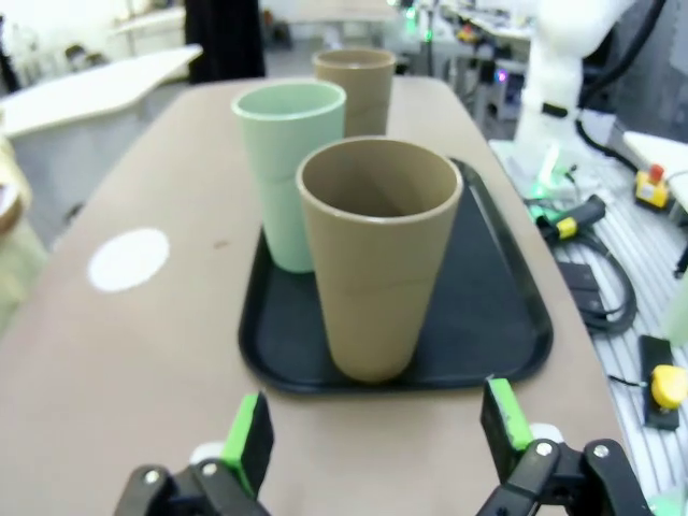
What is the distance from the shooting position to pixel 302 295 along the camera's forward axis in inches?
13.73

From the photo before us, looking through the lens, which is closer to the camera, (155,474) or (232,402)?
(155,474)

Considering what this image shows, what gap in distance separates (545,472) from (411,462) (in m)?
0.185

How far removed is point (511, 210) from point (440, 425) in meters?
0.287

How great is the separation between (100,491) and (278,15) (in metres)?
4.974

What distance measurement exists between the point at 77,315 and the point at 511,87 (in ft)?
10.247

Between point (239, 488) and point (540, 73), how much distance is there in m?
0.792

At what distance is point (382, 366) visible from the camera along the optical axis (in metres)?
0.264

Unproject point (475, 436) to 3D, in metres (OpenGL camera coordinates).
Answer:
(0.095, -0.123, -0.251)

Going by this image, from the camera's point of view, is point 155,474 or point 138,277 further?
point 138,277

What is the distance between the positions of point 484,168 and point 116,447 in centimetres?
53.1

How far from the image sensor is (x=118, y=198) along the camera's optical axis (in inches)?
19.04

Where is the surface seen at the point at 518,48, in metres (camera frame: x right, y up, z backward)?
(1.009, 1.239, -1.855)

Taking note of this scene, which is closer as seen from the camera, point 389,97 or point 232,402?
point 232,402

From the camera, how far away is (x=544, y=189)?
0.703 meters

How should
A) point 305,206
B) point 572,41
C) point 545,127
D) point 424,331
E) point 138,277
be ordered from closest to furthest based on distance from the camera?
point 305,206, point 424,331, point 138,277, point 572,41, point 545,127

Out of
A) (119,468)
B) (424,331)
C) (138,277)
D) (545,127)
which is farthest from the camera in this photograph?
(545,127)

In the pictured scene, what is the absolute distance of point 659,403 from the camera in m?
0.363

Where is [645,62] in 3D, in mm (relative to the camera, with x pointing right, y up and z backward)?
(2868, 1913, -2532)

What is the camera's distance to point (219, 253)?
1.298 ft

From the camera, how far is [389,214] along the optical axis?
0.253 metres

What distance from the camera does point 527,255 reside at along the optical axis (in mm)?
383

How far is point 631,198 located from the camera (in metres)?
0.723
